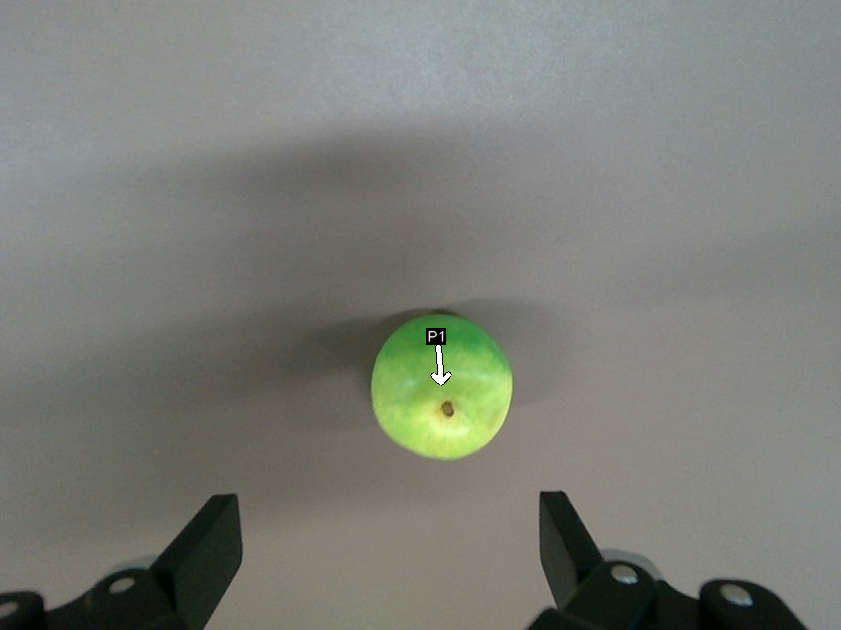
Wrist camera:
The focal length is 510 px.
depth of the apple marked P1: 27.0cm.
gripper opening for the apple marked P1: 7.9cm.
